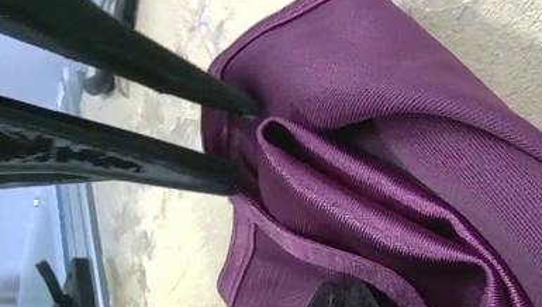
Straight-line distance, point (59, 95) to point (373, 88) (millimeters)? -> Around 512 millimeters.
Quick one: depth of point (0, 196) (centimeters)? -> Looks like 64.8 centimeters.
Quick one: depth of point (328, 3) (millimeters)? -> About 153 millimeters from the camera.
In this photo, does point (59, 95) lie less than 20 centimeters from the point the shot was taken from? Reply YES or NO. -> NO.
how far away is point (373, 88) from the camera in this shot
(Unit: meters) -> 0.128 meters or so.
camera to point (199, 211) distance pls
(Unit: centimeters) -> Maybe 27.4 centimeters.
